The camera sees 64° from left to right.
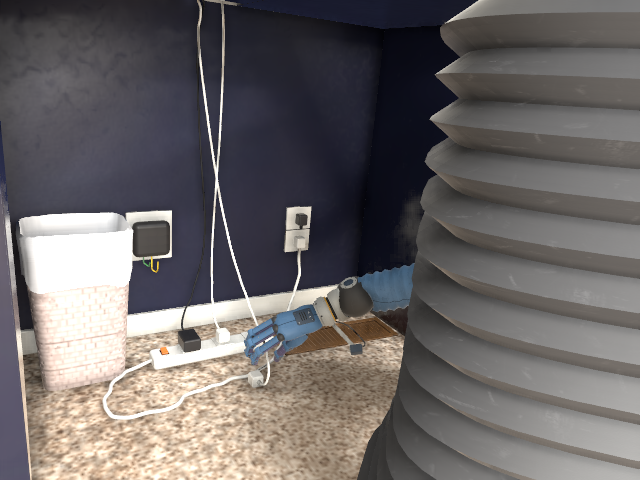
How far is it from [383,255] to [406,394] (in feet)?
3.572

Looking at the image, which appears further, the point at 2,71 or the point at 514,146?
the point at 2,71

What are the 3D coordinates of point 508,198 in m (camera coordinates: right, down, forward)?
(0.125, -0.028, 0.343)

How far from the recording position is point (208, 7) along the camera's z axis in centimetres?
120.5

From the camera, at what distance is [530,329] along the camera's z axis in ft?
1.144

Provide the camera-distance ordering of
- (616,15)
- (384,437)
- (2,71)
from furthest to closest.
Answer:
1. (2,71)
2. (384,437)
3. (616,15)

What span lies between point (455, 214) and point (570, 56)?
0.401 feet

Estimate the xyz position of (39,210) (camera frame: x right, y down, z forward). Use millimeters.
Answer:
(-625, -66, 1152)

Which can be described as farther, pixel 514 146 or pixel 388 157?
pixel 388 157

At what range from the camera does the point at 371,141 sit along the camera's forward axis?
1.550 m

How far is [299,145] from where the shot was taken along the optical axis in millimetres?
1432

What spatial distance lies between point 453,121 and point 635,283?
0.511 feet

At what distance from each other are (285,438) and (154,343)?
48.6cm

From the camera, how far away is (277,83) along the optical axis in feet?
4.416

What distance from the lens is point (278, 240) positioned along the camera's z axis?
1489mm

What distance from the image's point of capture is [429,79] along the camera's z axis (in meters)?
1.308

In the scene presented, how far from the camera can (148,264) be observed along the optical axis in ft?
4.316

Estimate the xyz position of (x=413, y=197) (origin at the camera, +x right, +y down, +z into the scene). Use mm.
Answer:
(252, -115, 1396)

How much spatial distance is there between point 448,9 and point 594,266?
832 mm

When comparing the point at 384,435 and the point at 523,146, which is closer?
the point at 523,146

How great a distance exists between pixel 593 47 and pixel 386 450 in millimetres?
374

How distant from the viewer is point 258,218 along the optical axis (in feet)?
4.708

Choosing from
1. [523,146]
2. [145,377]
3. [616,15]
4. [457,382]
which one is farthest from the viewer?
[145,377]
